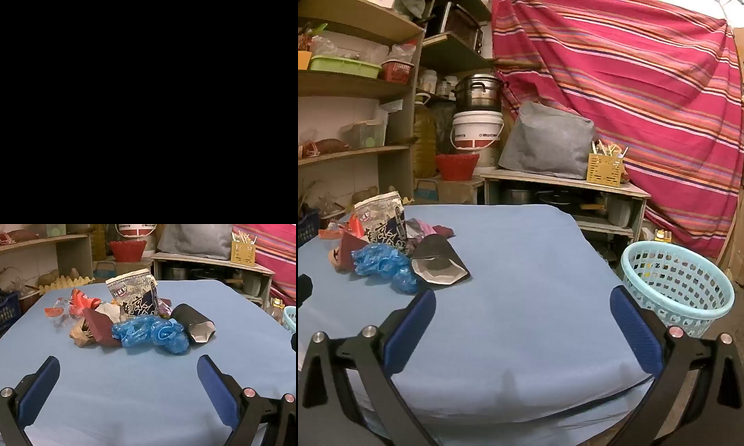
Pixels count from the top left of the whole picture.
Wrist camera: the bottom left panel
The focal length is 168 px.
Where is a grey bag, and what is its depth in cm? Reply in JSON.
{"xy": [195, 230], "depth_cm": 86.9}
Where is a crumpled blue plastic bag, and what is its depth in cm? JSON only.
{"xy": [152, 333], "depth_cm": 26.1}
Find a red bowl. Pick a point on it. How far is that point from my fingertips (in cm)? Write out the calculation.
Where the fingertips would meet: pixel (127, 354), depth ≈ 13.1 cm
Red bowl: pixel (128, 250), depth ≈ 92.4 cm
Forward = object depth − fingertip depth = 92.4 − 13.1 = 79.3 cm
Right of the fingertips ≈ 0.2 cm
Down from the fingertips ≈ -37.8 cm
Distance = √(forward² + right² + down²) = √(79.3² + 0.2² + (-37.8)²) = 87.8 cm
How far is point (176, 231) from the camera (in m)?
0.983
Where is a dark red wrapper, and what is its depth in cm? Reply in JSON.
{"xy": [97, 325], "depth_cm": 28.5}
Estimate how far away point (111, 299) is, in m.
0.500
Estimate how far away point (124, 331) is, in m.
0.278
